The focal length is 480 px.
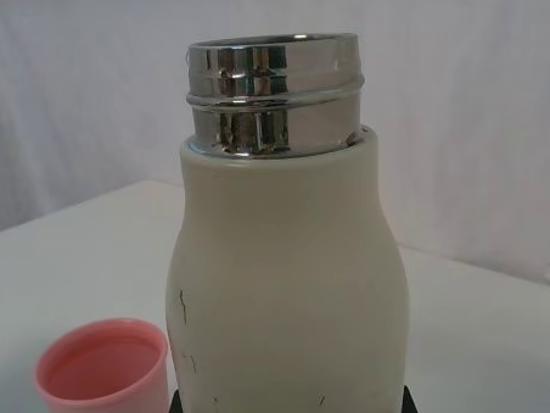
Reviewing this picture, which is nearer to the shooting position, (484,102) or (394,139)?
(484,102)

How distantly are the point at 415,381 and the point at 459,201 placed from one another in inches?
8.26

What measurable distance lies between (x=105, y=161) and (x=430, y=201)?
54.5cm

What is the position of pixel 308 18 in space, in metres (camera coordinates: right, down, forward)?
(0.033, -0.187, 0.496)

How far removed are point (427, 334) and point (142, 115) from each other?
51.2 centimetres

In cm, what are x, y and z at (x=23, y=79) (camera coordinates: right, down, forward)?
(-44.3, -22.2, 85.9)

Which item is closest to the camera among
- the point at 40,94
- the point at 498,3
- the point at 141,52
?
the point at 498,3

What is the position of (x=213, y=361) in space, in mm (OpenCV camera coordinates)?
(-15, 38, 116)

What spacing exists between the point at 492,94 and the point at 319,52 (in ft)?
1.196

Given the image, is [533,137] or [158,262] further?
[158,262]

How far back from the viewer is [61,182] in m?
0.911

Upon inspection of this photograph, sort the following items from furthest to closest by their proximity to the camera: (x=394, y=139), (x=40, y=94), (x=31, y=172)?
(x=31, y=172), (x=40, y=94), (x=394, y=139)

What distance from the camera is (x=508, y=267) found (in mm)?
458

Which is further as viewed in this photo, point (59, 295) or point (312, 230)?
point (59, 295)

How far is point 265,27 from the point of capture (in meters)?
0.528

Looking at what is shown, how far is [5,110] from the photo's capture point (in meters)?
0.900

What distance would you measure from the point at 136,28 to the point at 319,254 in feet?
2.039

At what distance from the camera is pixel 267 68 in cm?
10.0

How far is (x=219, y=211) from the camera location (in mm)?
107

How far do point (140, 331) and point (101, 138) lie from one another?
584 mm

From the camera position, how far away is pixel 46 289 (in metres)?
0.465

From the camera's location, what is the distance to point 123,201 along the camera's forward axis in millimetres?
689

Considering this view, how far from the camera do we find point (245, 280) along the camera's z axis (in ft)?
0.355
